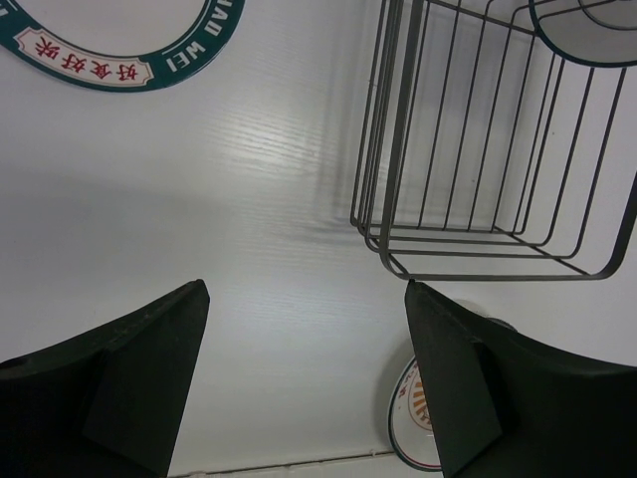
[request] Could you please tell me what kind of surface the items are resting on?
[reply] A smooth, pale tabletop
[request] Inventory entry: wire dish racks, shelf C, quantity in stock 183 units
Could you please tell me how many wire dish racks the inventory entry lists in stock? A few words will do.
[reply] 183 units
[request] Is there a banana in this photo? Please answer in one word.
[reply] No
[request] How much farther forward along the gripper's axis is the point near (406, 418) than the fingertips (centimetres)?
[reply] Roughly 4.7cm.
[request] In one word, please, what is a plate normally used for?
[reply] Eating
